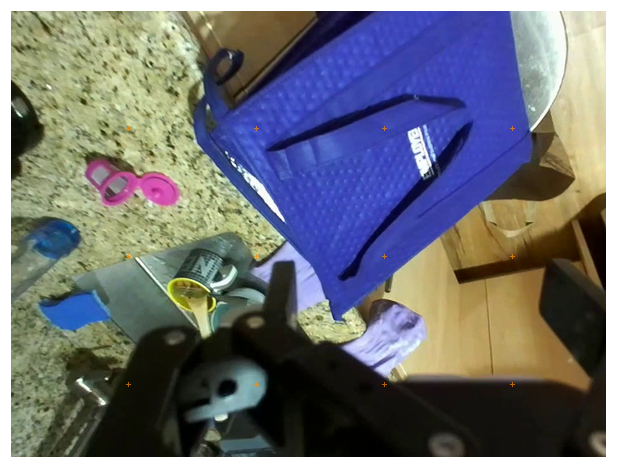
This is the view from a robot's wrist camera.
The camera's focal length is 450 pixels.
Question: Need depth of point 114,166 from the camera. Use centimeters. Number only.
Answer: 62.3

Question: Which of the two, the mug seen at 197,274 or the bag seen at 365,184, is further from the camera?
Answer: mug

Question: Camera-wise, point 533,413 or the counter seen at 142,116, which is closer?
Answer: point 533,413

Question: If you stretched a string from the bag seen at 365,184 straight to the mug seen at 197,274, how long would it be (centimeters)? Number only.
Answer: 31.8

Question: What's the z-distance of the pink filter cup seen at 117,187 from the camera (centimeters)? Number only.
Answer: 61.8

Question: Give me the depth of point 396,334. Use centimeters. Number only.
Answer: 72.7

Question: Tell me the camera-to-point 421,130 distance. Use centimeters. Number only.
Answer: 49.3

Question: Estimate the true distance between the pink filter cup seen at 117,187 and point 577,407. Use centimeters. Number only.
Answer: 62.2

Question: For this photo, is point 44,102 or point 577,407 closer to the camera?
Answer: point 577,407

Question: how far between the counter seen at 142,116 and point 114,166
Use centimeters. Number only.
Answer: 9.5

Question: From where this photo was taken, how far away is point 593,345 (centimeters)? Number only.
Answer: 12.5

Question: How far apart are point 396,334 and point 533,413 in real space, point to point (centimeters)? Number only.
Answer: 66.3

